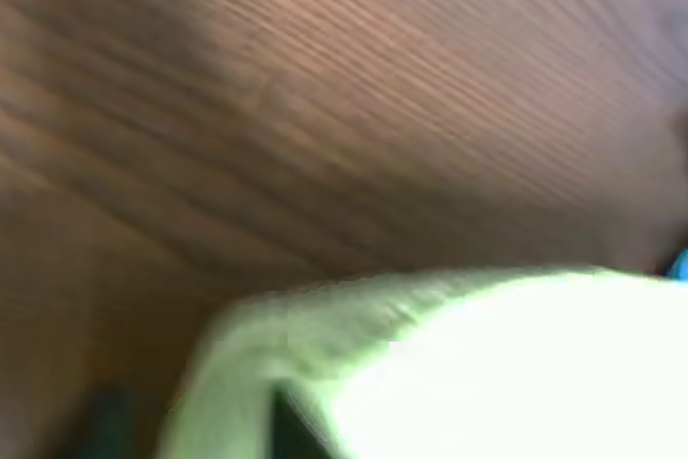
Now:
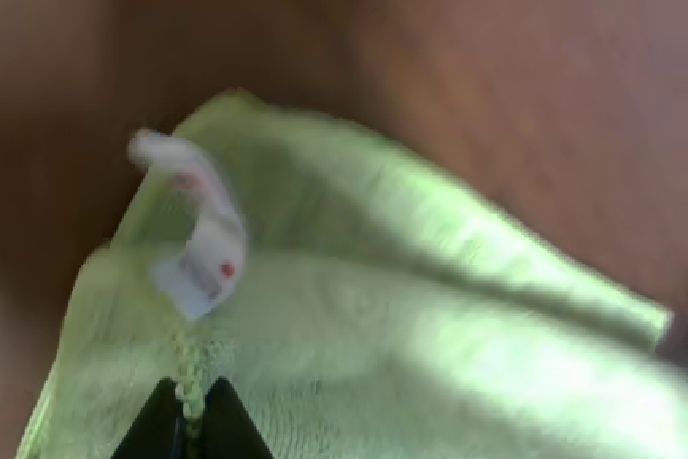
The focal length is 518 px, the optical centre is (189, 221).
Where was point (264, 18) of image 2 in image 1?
[100, 243]
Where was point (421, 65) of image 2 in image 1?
[253, 225]
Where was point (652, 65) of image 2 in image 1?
[460, 146]
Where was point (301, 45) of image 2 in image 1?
[140, 251]
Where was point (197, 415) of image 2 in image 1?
on the gripper
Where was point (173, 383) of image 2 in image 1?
on the gripper
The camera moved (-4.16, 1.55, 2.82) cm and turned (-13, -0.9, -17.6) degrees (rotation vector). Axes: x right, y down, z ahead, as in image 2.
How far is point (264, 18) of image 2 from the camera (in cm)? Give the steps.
In image 1: (100, 243)
Lens distortion: small
Without the rotation = (100, 243) rotated by (13, 0.9, 17.6) degrees = (122, 99)
Shift in x = 122 - 264 = -142 px
Pixels from centre = 122 - 189 = -67 px
Depth = (focal length * move right - pixels from centre * move ahead) / shift = (518 * (-4.16) - (-67) * 2.82) / (-142) = (-2154.88 - (-188.94)) / (-142) = -1965.94 / (-142) = 13.8 cm
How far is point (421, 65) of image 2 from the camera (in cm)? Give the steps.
In image 1: (253, 225)
Lens distortion: small
Without the rotation = (253, 225) rotated by (13, 0.9, 17.6) degrees = (276, 129)
Shift in x = 276 - 421 = -145 px
Pixels from centre = 276 - 189 = 87 px
Depth = (focal length * move right - pixels from centre * move ahead) / shift = (518 * (-4.16) - 87 * 2.82) / (-145) = (-2154.88 - 245.34) / (-145) = -2400.22 / (-145) = 16.6 cm
